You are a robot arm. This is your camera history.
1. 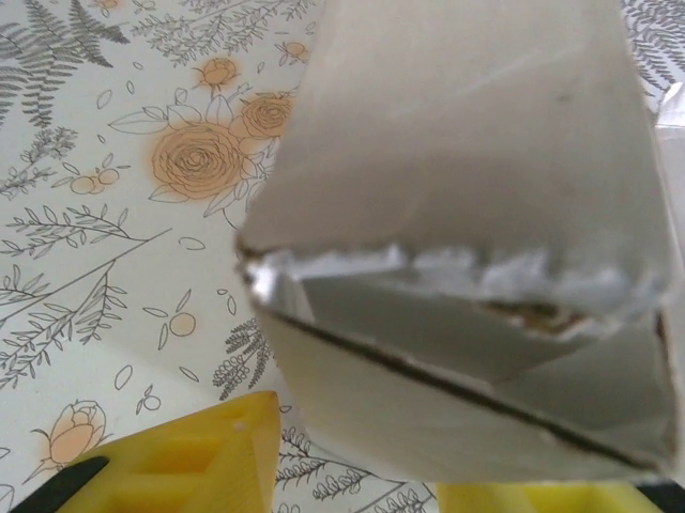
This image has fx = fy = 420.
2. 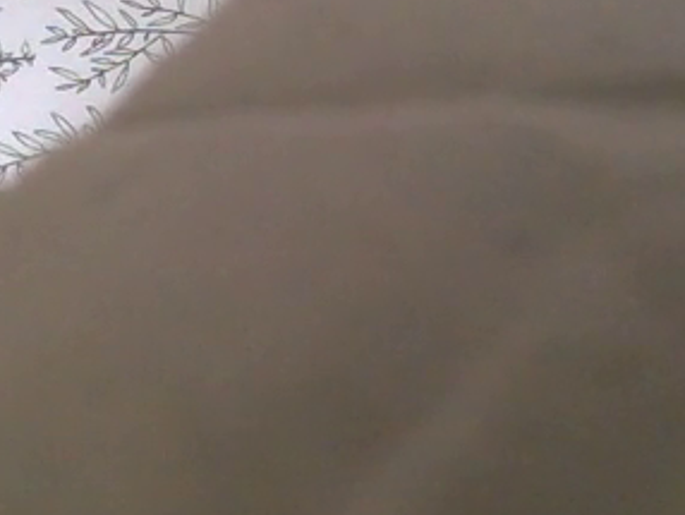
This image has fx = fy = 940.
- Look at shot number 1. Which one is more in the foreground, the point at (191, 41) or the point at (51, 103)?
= point at (51, 103)
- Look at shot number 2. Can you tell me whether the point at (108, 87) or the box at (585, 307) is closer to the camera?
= box at (585, 307)
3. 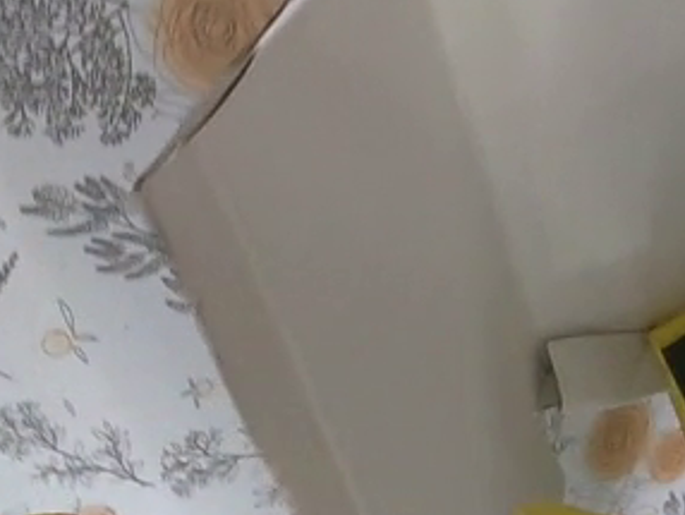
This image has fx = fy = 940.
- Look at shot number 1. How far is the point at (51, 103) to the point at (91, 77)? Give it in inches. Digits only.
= 0.9
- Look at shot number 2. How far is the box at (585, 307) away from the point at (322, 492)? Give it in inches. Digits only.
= 2.0
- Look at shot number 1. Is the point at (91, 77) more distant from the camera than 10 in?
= No
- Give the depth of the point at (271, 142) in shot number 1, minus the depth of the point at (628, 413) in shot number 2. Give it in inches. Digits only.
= 2.1
